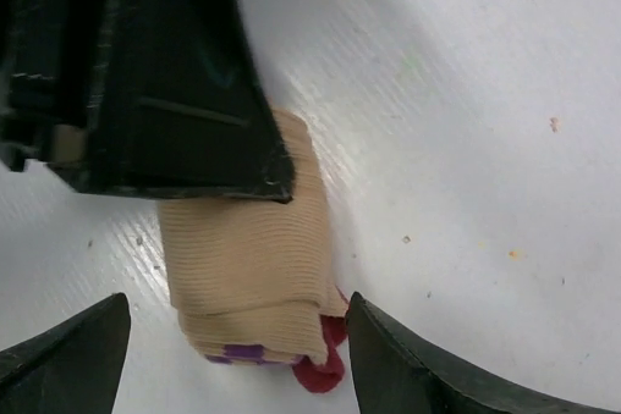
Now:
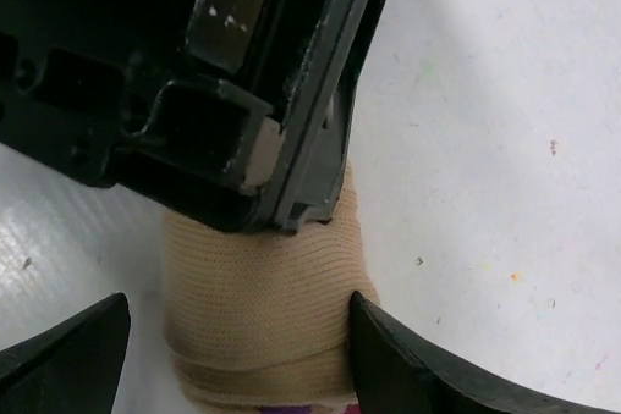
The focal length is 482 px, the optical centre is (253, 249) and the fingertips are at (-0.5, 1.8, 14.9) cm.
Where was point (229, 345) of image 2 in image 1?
[202, 294]
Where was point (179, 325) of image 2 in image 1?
[171, 283]
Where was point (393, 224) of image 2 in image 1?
[379, 206]
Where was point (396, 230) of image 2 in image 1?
[383, 212]
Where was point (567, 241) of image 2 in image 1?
[576, 217]
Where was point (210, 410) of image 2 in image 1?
[200, 350]
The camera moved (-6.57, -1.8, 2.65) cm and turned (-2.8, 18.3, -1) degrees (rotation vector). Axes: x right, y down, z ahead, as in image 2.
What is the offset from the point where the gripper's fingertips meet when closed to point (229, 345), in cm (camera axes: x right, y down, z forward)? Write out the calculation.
Match in image 1: (202, 294)
Lens distortion: small
Corrected for the turn = (202, 294) rotated by (2.8, -18.3, 1) degrees = (35, 271)
Disparity in x = 35 − 229 = -194 px
Pixels from centre = 35 − 253 = -218 px
Depth = (focal length × move right − pixels from centre × move ahead) / disparity = (482 × (-6.57) − (-218) × 2.65) / (-194) = (-3166.74 − (-577.7)) / (-194) = -2589.04 / (-194) = 13.3 cm
Right of the camera = (x − centre x) × depth / focal length = (229 − 253) × 13.3 / 482 = -0.7 cm
Down from the camera = (y − centre y) × depth / focal length = (345 − 249) × 13.3 / 482 = 2.6 cm
Offset = (right, down, depth) − fingertips = (-0.7, 2.6, 13.3) − (-0.5, 1.8, 14.9) = (-0.2, 0.8, -1.6) cm
If I closed now, would that point be between the fingertips? yes
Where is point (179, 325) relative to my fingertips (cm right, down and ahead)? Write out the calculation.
Match in image 1: (171, 283)
Lens distortion: small
Corrected for the turn = (171, 283) rotated by (2.8, -18.3, 1) degrees = (-3, 259)
Disparity in x = -3 − 179 = -182 px
Pixels from centre = -3 − 253 = -256 px
Depth = (focal length × move right − pixels from centre × move ahead) / disparity = (482 × (-6.57) − (-256) × 2.65) / (-182) = (-3166.74 − (-678.4)) / (-182) = -2488.34 / (-182) = 13.7 cm
Right of the camera = (x − centre x) × depth / focal length = (179 − 253) × 13.7 / 482 = -2.1 cm
Down from the camera = (y − centre y) × depth / focal length = (325 − 249) × 13.7 / 482 = 2.2 cm
Offset = (right, down, depth) − fingertips = (-2.1, 2.2, 13.7) − (-0.5, 1.8, 14.9) = (-1.6, 0.4, -1.2) cm
If I closed now, would that point be between the fingertips? yes
